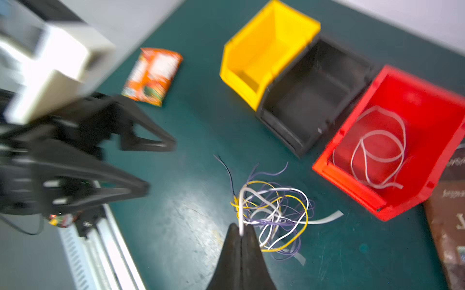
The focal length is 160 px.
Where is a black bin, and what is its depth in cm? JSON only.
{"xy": [327, 76], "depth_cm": 35.2}
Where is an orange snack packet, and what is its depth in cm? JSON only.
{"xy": [154, 70], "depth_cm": 44.5}
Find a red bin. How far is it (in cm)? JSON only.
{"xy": [430, 109], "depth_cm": 25.3}
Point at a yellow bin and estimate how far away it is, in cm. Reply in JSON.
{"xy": [267, 44], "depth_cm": 38.4}
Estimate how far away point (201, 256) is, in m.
0.309
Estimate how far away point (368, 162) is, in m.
0.292
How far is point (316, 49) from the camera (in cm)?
31.7
